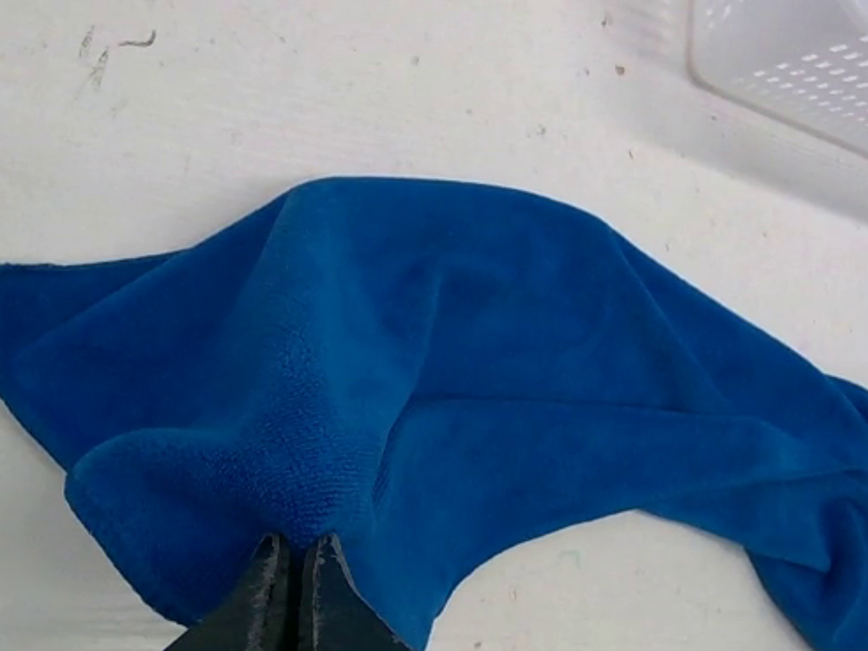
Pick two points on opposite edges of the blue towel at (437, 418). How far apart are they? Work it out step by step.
Physical size ≈ 20.0 cm
Edge pixels: (426, 645), (450, 182)
Size in pixels = sqrt((450 - 426)^2 + (645 - 182)^2) = 464 px
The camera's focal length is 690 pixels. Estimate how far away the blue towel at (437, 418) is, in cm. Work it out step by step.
Distance from the camera = focal length * physical size / size in pixels = 690 * 20.0 / 464 = 29.7 cm
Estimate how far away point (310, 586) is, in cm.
10.8
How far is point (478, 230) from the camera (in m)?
0.30
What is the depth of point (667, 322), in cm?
33.9
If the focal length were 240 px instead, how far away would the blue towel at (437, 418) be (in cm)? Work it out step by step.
Distance from the camera = focal length * physical size / size in pixels = 240 * 20.0 / 464 = 10.3 cm
